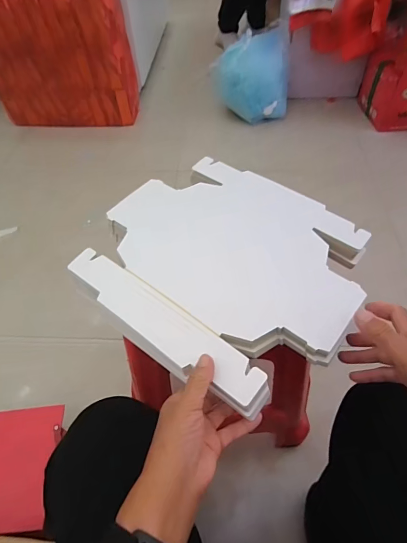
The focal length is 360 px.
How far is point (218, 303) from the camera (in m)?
0.49
